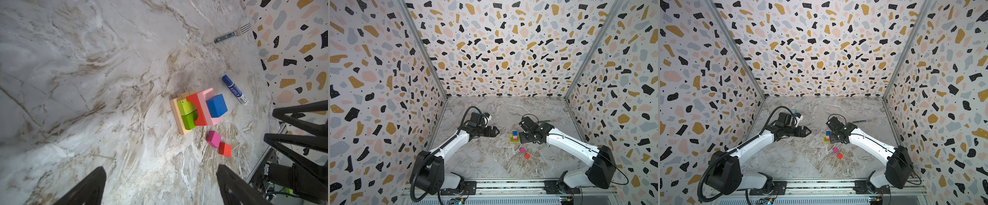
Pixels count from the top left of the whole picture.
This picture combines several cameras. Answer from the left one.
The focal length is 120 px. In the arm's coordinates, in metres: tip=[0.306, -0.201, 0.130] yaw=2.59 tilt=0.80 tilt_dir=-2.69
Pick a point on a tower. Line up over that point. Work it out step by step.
Tower: at (201, 110)
Spot straight below the gripper: (126, 151)
Error right in the picture ≈ 0.115 m
Error up in the picture ≈ 0.066 m
Picture right, in the arm's axes = (cos(yaw), sin(yaw)) = (cos(2.59), sin(2.59)) = (-0.852, 0.524)
Picture up, in the arm's axes = (-sin(yaw), cos(yaw)) = (-0.524, -0.852)
Move = error right · picture right + error up · picture up = 0.115 · (-0.852, 0.524) + 0.066 · (-0.524, -0.852) = (-0.133, 0.004) m
Target = tip + move = (0.306, -0.201) + (-0.133, 0.004) = (0.173, -0.197) m
Length of the move = √((-0.133)² + 0.004²) = 0.133 m
Lined up before moving (within 0.02 m)? 0.133 ≥ 0.02, so no
